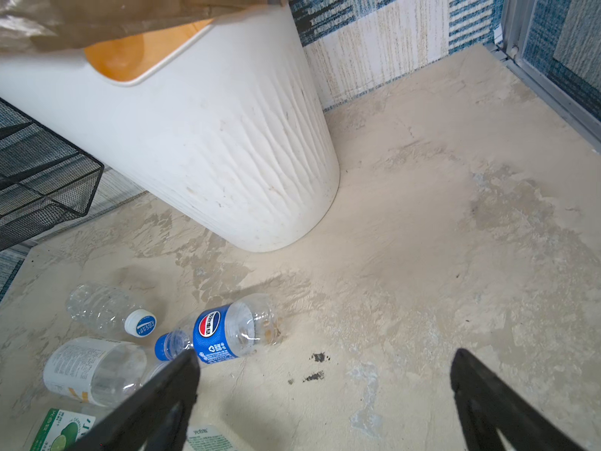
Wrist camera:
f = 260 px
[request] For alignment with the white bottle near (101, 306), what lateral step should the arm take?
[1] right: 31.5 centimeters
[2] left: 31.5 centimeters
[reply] [2] left: 31.5 centimeters
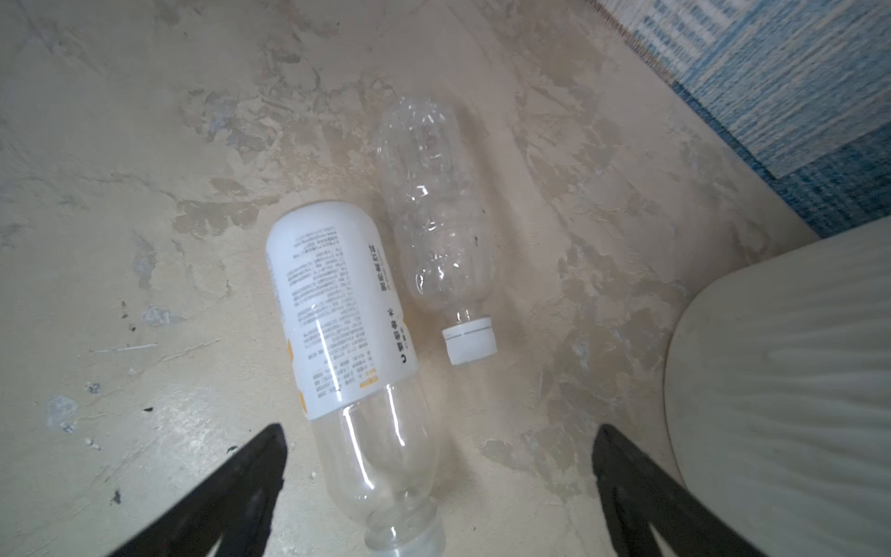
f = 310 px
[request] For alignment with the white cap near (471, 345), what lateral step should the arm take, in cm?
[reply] Right: 1.7 centimeters.
